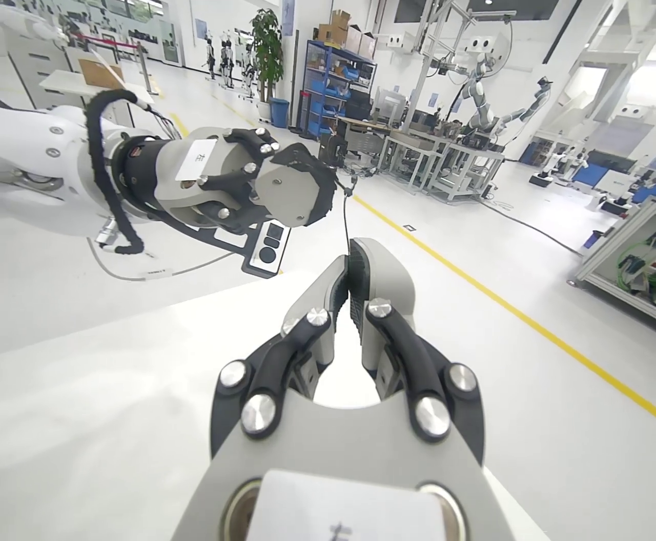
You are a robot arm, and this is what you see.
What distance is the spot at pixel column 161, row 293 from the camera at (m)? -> Somewhere near 1.220 metres.
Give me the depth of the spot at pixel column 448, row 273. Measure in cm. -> The camera is 205.6 centimetres from the spot at pixel column 448, row 273.
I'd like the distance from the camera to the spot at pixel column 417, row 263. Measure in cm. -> I'd estimate 206.5 centimetres.
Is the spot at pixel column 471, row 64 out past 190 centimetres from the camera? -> yes
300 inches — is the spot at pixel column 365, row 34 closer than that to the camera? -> yes
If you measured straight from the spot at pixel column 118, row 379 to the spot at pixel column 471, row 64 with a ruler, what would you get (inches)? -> The distance is about 175.5 inches.
